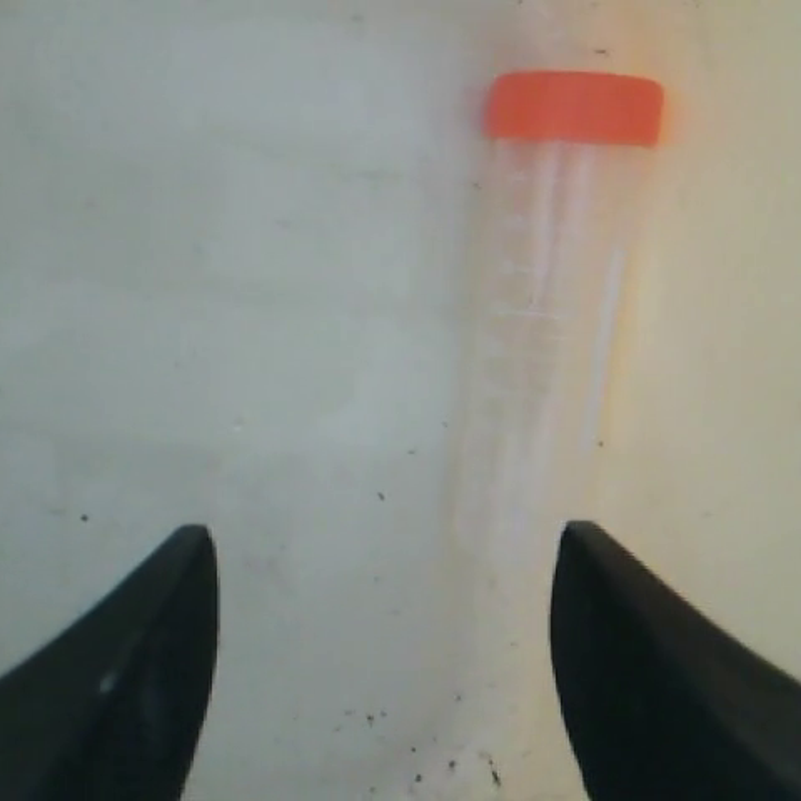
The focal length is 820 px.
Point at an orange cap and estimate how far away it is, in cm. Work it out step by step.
Pixel: (536, 107)
Edges: (488, 103), (661, 111)
Size in pixels = √((661 − 488)² + (111 − 103)²) = 173 px
True size ≈ 3.5 cm
Depth = focal length × true size / size in pixels = 820 × 3.5 / 173 = 16.6 cm
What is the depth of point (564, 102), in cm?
16.0
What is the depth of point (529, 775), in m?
0.215
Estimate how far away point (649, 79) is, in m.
0.174
